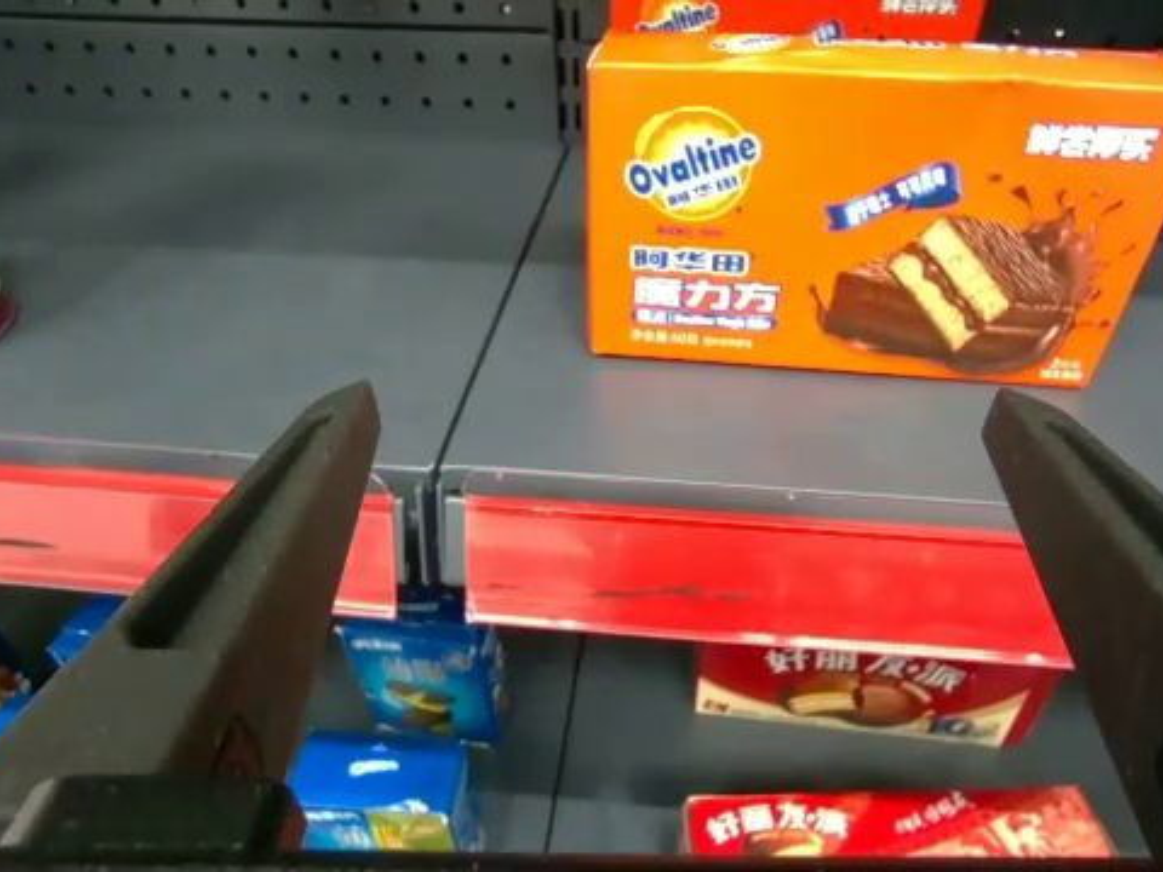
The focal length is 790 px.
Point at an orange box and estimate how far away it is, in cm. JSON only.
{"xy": [890, 207], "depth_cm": 24.4}
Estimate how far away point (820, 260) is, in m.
0.256
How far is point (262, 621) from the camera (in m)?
0.083
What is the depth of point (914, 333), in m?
0.267
